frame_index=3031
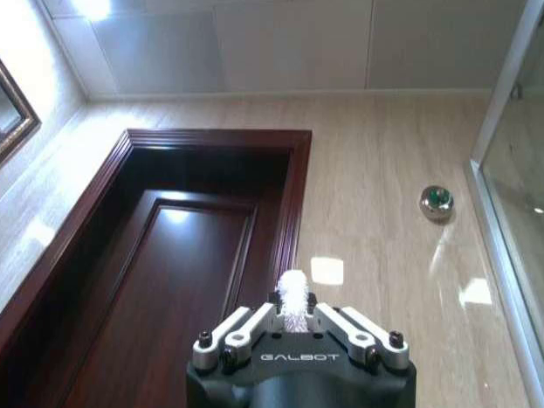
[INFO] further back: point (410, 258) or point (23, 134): Point (23, 134).
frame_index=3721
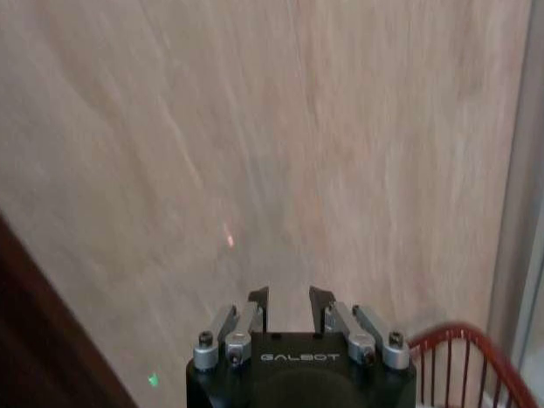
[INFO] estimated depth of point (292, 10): 0.228 m.
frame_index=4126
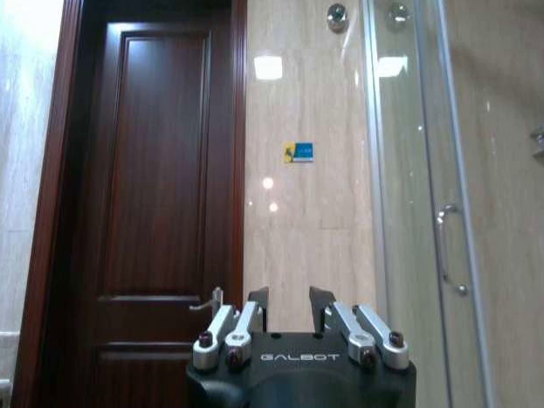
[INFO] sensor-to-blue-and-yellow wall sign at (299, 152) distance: 1.159 m.
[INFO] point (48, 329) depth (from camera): 1.076 m.
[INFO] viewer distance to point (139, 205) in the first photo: 1.177 m.
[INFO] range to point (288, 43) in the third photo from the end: 1.143 m.
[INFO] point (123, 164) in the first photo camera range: 1.162 m.
